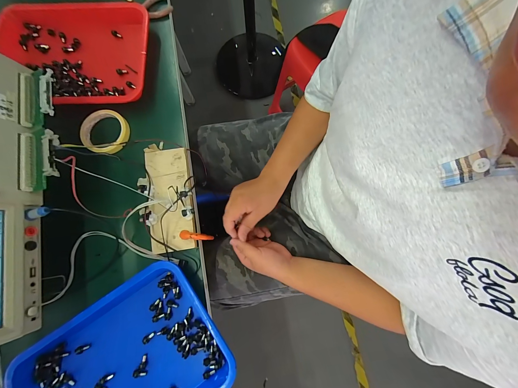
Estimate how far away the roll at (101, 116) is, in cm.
45.7
